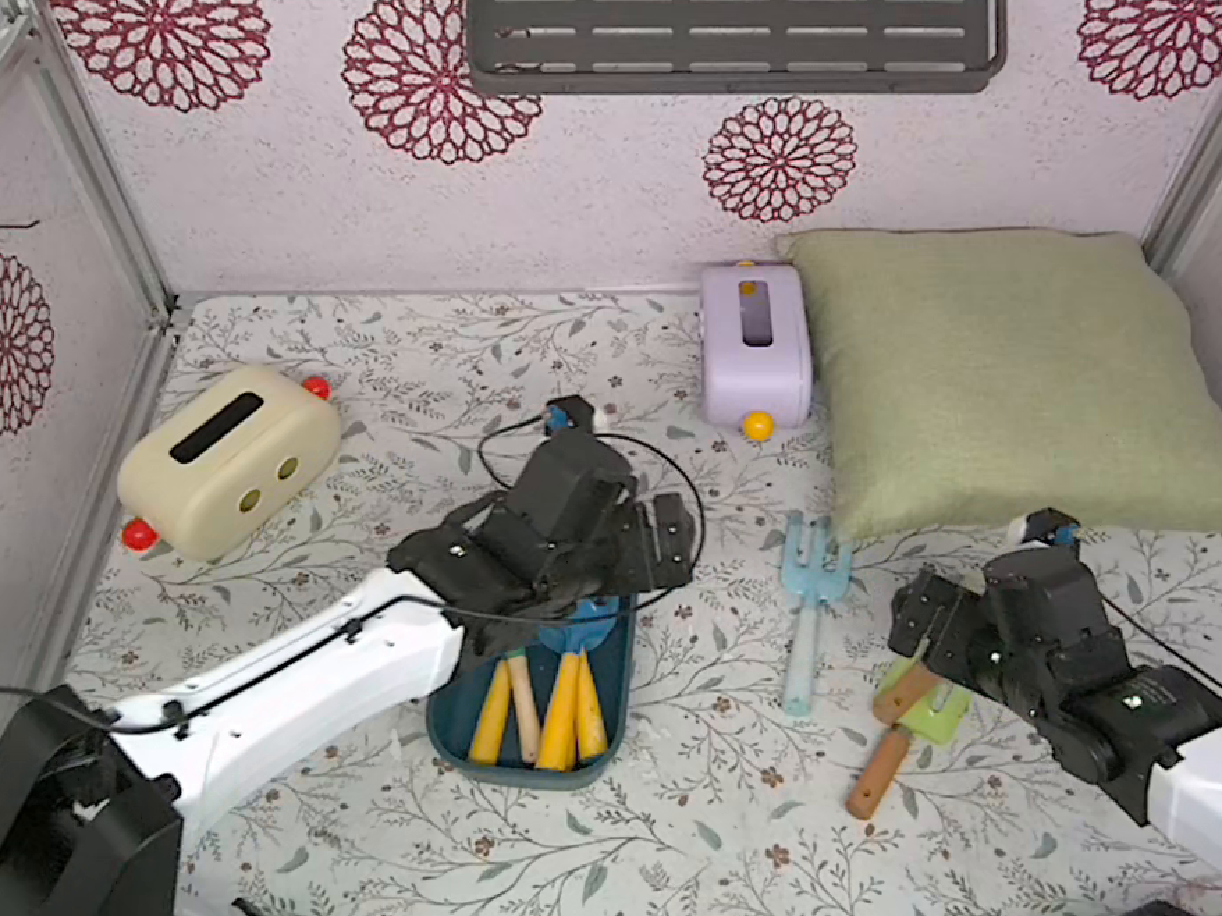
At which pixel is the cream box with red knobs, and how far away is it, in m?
(223, 465), 0.967 m
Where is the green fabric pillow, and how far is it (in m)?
(1052, 375), 0.990 m
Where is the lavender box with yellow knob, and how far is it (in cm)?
(756, 350), 106.6 cm
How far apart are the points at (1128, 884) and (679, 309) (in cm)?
71.7
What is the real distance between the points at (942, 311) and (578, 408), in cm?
47.3
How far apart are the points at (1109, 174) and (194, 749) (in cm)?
111.2
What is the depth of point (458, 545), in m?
0.616
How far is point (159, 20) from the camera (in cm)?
100.6
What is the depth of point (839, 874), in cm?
83.2
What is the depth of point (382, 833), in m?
0.854
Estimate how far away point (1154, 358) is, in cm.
101.1
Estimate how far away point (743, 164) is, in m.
1.157
